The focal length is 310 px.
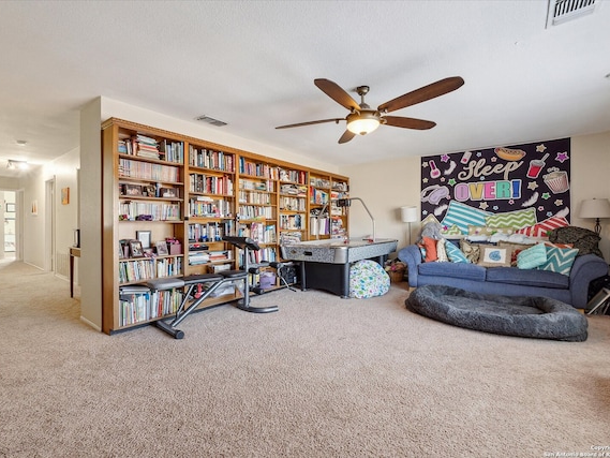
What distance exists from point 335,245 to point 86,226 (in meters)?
3.12

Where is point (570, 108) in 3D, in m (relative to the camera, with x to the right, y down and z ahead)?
(2.84, -1.29, 3.43)

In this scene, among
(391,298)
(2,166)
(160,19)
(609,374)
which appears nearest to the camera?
(160,19)

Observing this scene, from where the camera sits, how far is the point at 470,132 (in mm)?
4244

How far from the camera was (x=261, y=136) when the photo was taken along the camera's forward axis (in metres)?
4.36

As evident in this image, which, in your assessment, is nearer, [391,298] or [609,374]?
[609,374]

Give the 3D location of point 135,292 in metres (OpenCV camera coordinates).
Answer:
(-1.68, 0.63, 2.99)

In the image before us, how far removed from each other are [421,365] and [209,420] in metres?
1.53

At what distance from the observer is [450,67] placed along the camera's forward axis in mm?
2478

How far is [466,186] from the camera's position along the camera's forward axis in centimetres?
527

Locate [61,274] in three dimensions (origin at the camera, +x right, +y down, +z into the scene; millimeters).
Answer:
(-4577, 847, 5615)

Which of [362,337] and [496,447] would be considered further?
[362,337]

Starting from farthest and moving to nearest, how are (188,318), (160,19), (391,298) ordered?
(391,298)
(188,318)
(160,19)

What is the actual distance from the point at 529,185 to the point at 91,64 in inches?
223

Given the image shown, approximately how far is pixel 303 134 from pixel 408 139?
1.57 metres

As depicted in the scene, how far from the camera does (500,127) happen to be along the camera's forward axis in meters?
4.04

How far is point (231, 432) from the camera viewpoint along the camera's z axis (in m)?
1.55

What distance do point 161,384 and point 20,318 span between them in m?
2.60

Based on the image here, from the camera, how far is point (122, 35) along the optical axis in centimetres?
198

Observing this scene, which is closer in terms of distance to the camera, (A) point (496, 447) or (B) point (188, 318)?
(A) point (496, 447)

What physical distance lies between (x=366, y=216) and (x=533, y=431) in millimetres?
4972

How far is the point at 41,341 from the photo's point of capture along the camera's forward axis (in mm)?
2673

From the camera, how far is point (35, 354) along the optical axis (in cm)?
241
